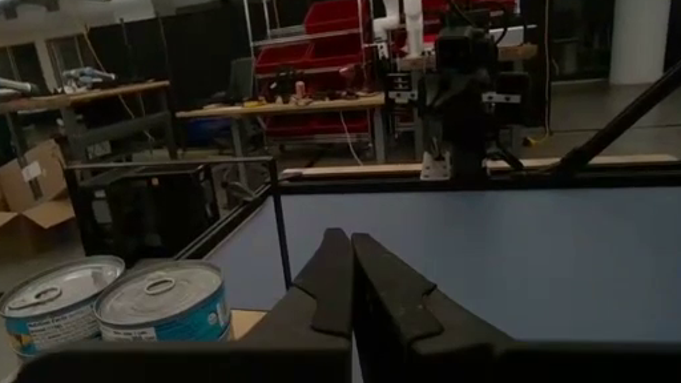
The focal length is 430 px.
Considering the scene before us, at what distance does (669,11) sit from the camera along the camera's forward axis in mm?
4097

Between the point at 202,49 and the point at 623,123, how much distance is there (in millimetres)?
3929

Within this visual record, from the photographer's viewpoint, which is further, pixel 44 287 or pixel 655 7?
pixel 655 7

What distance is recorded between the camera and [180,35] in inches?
157.34

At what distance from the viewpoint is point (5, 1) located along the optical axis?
13.717 feet

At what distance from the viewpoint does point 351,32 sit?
3.54 meters

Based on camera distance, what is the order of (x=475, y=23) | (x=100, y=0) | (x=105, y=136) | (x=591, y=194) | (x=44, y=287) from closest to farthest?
1. (x=44, y=287)
2. (x=475, y=23)
3. (x=591, y=194)
4. (x=105, y=136)
5. (x=100, y=0)

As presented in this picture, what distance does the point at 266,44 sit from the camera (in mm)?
3667

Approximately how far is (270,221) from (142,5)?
15.252 feet

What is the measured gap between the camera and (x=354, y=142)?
357.9 cm

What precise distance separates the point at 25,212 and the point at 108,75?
5.033 feet

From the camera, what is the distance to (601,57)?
14.107 feet

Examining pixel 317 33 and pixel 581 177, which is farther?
pixel 317 33

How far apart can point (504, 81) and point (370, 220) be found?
26.9 centimetres

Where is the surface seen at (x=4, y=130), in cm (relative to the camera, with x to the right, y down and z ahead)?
(-257.5, -46.3, 312.9)

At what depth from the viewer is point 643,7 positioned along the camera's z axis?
410.1cm

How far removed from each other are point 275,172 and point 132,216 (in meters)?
2.49

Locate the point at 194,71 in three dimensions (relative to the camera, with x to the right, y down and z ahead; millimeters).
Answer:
(-1381, -1140, 3976)

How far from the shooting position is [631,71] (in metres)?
4.27

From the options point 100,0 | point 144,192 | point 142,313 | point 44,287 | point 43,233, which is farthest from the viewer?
point 100,0

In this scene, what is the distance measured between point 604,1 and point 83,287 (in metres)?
5.08

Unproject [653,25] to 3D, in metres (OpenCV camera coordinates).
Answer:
(2.938, -1.559, 4.125)

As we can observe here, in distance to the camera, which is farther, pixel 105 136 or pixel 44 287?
pixel 105 136
